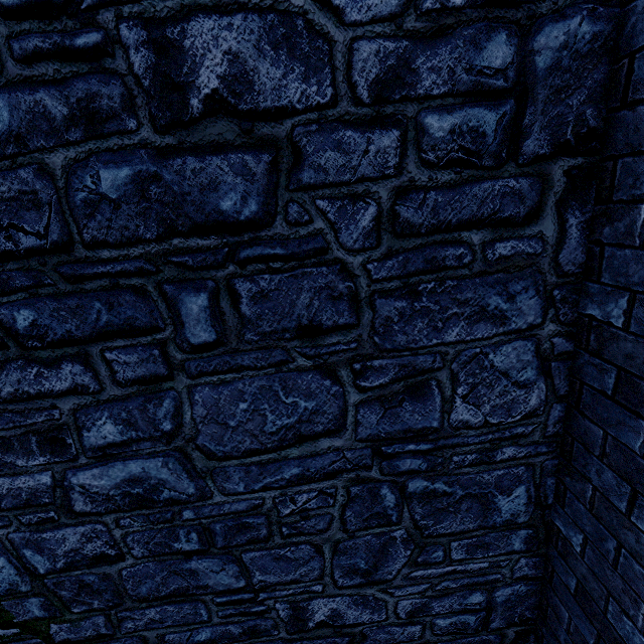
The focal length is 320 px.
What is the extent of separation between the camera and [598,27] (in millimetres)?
1332

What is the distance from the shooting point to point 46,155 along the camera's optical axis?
1402 millimetres

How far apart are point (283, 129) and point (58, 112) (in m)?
0.94

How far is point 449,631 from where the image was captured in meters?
2.58

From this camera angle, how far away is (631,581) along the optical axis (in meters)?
1.64

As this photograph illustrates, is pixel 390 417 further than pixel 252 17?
Yes

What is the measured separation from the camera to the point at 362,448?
1968 millimetres

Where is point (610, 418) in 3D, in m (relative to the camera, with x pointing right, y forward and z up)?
(1.46, 1.63, -0.49)

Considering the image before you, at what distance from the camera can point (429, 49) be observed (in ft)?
4.37

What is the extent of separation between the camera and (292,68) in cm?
134

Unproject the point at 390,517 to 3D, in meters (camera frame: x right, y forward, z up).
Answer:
(0.46, 2.16, -1.31)

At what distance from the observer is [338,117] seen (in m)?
1.40

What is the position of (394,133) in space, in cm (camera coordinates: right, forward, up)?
(32, 143, 84)

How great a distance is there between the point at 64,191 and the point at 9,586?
8.91ft

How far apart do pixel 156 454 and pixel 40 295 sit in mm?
1059

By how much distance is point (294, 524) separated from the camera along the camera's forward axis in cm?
215

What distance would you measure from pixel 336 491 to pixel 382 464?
1.16 ft

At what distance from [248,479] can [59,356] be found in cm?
126

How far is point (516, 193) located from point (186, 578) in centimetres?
314

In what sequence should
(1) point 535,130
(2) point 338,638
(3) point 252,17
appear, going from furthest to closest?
1. (2) point 338,638
2. (1) point 535,130
3. (3) point 252,17

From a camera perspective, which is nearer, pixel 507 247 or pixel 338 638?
pixel 507 247

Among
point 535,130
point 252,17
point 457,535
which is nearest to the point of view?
point 252,17

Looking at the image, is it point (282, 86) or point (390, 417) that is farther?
point (390, 417)
